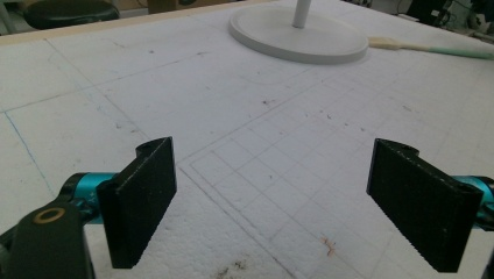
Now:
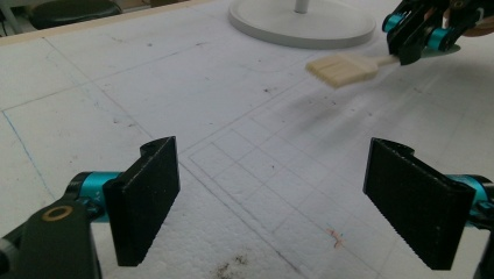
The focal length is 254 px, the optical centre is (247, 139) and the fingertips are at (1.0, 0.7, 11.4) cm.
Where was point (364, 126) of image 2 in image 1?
[357, 140]
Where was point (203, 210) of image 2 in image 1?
[203, 217]
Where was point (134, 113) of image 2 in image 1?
[136, 119]
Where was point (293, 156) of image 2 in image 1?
[289, 167]
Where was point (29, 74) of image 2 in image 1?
[31, 76]
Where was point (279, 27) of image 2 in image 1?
[277, 40]
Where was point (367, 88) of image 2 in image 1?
[360, 105]
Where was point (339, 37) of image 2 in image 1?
[334, 54]
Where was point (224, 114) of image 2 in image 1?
[224, 124]
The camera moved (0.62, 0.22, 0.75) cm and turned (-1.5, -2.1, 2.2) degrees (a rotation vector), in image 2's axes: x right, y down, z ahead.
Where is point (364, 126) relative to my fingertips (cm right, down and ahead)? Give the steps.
Same point in image 1: (357, 140)
Lens distortion: small
Corrected for the turn = (357, 140) rotated by (1.5, 2.1, -2.2) degrees = (368, 129)
Shift in x = 368 - 364 = 4 px, too small to triangulate
Depth by eye ≈ 19.5 cm
Right of the camera = (x - centre x) · depth / focal length = (364 - 247) · 19.5 / 254 = 9.0 cm
Down from the camera = (y - centre y) · depth / focal length = (126 - 139) · 19.5 / 254 = -1.0 cm
From the fingertips = (right, down, depth) - fingertips = (9.0, -1.0, 19.5) - (1.0, 0.7, 11.4) = (8.0, -1.7, 8.1) cm
Between the fingers? no
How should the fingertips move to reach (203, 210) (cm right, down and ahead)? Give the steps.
Same point in image 1: (203, 217)
Lens distortion: small
Corrected for the turn = (203, 217) rotated by (1.5, 2.1, -2.2) degrees = (216, 211)
Shift in x = 216 - 203 = 13 px
Pixels from centre = 216 - 247 = -31 px
Depth = (focal length · move right - pixels from centre · move ahead) / shift = (254 · 0.62 - (-31) · 0.75) / 13 = (157.48 - (-23.25)) / 13 = 180.73 / 13 = 13.9 cm
Right of the camera = (x - centre x) · depth / focal length = (203 - 247) · 13.9 / 254 = -2.4 cm
Down from the camera = (y - centre y) · depth / focal length = (210 - 139) · 13.9 / 254 = 3.9 cm
From the fingertips = (right, down, depth) - fingertips = (-2.4, 3.9, 13.9) - (1.0, 0.7, 11.4) = (-3.4, 3.2, 2.5) cm
Between the fingers? no
